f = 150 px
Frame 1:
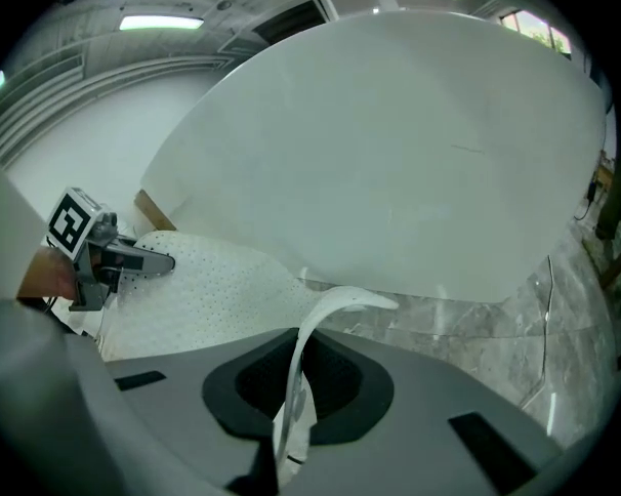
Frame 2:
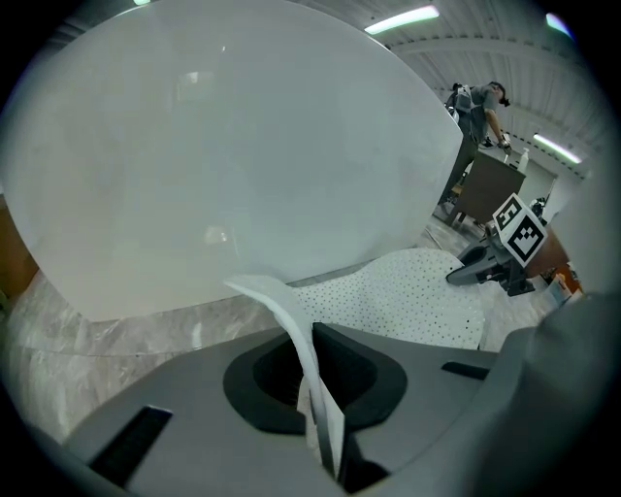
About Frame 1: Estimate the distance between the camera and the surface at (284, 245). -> 46.5 cm.
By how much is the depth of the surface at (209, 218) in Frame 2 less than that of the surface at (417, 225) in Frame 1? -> 5.2 cm.
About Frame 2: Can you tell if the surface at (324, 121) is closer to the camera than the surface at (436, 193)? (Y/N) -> Y.
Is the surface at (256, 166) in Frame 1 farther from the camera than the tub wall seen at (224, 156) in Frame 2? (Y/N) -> Y.
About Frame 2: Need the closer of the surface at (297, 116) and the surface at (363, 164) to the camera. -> The surface at (297, 116).
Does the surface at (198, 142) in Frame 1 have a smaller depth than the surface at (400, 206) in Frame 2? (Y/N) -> Y.
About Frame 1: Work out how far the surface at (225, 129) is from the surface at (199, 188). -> 23.9 cm.
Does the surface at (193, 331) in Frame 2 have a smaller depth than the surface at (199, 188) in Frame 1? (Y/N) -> Y.
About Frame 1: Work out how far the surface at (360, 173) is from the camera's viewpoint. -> 24.7 cm.
